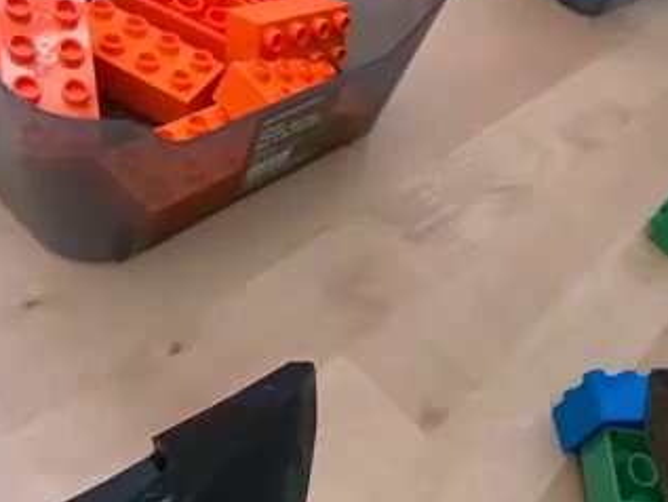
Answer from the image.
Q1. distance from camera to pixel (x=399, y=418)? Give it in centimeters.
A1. I'd estimate 26.0 centimeters.

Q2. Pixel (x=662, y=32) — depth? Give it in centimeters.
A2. Looks like 51.0 centimeters.

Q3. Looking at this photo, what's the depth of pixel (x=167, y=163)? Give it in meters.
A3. Roughly 0.240 meters from the viewpoint.

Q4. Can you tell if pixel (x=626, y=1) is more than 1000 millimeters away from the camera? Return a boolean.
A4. false

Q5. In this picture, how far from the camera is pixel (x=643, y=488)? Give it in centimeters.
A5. 24.4 centimeters, roughly.

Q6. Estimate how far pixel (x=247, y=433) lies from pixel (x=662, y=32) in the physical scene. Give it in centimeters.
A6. It's about 53.9 centimeters.

